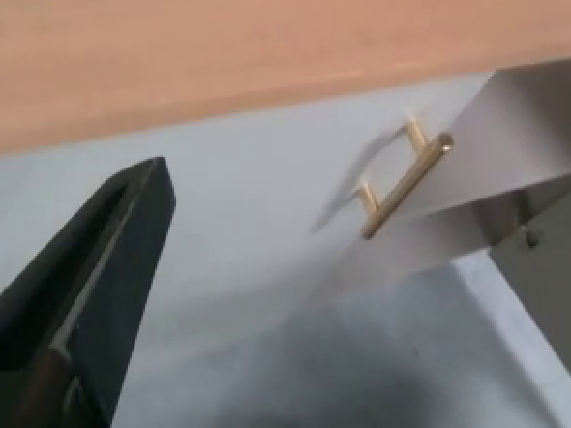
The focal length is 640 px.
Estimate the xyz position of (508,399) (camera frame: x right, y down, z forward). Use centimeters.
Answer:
(38.3, 32.0, 104.8)

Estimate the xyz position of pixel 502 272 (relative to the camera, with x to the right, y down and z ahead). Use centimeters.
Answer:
(35.6, 9.6, 100.1)

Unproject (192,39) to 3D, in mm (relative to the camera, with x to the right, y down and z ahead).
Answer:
(-34, -65, 238)

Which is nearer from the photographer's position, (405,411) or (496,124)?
(496,124)

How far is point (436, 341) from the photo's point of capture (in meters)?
1.06

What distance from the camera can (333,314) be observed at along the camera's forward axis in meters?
1.04

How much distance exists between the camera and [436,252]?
98.9 cm

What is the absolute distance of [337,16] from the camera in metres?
0.26

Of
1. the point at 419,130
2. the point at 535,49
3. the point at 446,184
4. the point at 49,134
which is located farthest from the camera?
the point at 446,184

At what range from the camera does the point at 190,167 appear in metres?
0.31

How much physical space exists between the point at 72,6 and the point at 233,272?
325mm

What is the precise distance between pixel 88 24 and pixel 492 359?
3.271 feet

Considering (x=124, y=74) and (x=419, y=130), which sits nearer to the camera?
(x=124, y=74)

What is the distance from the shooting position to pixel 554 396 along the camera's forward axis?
3.503 ft

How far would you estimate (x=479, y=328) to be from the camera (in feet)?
3.56

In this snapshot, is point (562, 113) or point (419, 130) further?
point (562, 113)

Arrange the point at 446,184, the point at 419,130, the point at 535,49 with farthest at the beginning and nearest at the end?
the point at 446,184 > the point at 419,130 > the point at 535,49

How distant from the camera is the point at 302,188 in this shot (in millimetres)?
399

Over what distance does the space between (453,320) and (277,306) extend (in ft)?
1.42

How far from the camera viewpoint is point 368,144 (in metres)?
0.37

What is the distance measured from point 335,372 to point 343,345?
4.6 cm

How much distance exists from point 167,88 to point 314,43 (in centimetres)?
6.4

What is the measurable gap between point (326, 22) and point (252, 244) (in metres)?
0.24
